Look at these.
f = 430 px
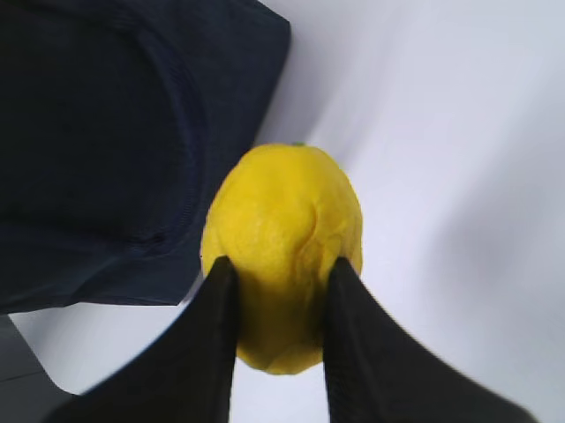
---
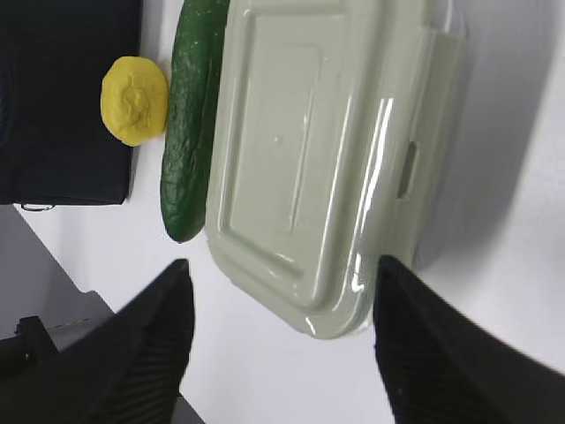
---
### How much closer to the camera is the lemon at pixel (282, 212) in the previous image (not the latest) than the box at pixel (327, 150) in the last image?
4.6 cm

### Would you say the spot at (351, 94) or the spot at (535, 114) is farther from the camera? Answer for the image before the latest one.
the spot at (351, 94)

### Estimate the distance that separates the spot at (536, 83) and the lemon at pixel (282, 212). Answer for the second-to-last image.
approximately 21.2 cm

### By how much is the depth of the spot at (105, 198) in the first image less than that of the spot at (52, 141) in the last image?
14.0 cm

